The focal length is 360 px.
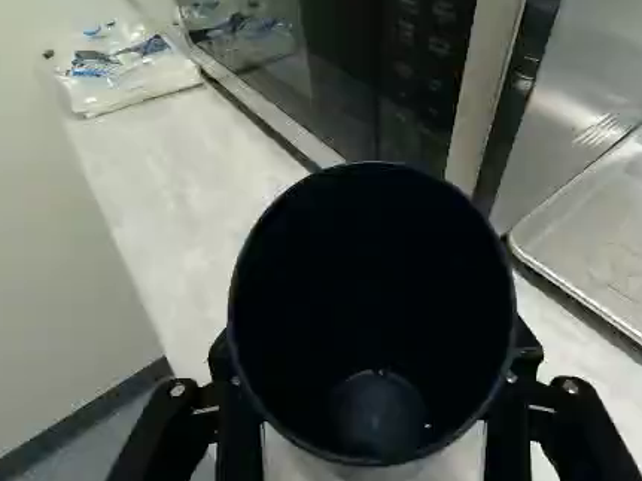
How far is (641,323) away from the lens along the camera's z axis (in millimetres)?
240

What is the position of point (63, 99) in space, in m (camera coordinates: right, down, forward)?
(-0.357, -0.199, 0.538)

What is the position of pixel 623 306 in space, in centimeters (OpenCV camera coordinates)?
(23.8, 5.3, 25.1)

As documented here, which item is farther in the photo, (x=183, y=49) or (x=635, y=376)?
(x=183, y=49)

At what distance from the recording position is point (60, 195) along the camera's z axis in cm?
73.0

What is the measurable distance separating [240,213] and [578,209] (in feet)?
1.11

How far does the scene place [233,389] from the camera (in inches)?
4.97

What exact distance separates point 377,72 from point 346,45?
0.108 feet

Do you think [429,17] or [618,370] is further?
[618,370]

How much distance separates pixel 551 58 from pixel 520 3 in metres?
0.05

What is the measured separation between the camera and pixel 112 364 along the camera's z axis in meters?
1.10

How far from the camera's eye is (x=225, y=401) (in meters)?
0.12

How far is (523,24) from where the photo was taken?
13.2 centimetres

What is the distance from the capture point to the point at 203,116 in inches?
19.87

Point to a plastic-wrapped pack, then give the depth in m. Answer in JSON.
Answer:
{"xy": [124, 69], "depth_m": 0.541}

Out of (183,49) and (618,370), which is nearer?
(618,370)

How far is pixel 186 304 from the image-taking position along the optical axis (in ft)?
1.05

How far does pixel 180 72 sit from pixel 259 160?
23.0 centimetres
